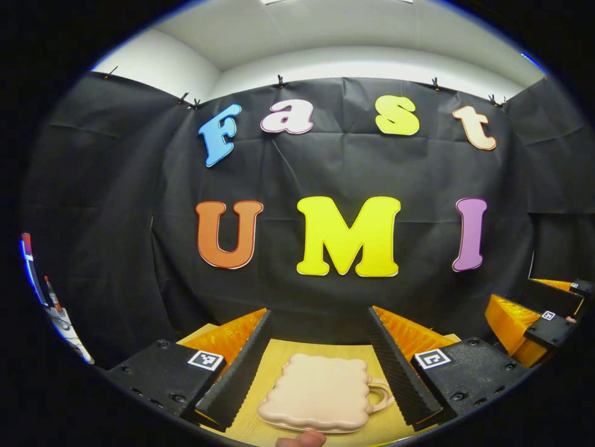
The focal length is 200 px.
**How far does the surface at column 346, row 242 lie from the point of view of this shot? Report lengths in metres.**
0.594 metres.

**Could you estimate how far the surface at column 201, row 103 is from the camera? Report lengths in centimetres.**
81.8 centimetres.

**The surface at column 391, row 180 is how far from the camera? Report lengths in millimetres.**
580 millimetres.

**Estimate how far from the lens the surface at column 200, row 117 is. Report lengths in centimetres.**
80.1 centimetres.

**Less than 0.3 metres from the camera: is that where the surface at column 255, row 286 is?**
Nope.

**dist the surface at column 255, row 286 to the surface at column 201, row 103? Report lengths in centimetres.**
110.5 centimetres.

